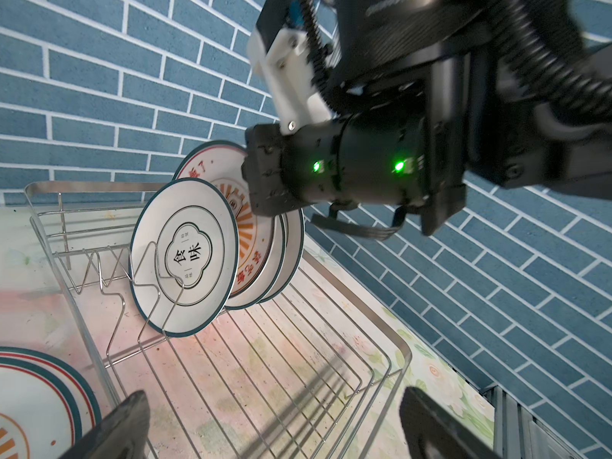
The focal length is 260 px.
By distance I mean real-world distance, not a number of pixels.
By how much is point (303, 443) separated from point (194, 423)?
127 millimetres

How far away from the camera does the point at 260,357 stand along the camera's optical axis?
349 mm

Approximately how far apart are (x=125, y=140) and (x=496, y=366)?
876 mm

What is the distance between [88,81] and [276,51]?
36.6 cm

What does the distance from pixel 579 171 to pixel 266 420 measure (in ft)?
1.08

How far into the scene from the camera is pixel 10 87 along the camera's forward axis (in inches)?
12.05

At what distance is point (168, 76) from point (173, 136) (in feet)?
0.33

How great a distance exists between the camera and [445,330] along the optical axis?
2.130ft

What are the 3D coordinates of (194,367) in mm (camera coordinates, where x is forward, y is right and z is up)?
(295, -140, -161)

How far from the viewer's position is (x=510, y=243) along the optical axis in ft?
1.87

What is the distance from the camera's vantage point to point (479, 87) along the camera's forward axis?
0.12 meters

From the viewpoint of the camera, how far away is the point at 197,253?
0.988ft

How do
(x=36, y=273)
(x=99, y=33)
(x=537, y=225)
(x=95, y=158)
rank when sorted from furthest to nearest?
(x=537, y=225) > (x=95, y=158) > (x=99, y=33) > (x=36, y=273)

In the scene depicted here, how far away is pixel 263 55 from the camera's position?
0.19m

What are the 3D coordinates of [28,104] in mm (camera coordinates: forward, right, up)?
(325, -387, 164)

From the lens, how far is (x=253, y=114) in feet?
2.08

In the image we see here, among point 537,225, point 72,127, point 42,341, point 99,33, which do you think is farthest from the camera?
point 537,225

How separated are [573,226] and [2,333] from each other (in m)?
0.85

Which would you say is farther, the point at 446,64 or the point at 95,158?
the point at 95,158

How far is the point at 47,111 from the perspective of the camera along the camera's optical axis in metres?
0.34

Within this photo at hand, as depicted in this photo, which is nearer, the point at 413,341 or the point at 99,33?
the point at 99,33

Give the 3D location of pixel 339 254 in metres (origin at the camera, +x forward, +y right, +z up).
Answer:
(0.773, 0.093, -0.075)

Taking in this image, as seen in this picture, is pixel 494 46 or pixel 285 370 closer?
pixel 494 46
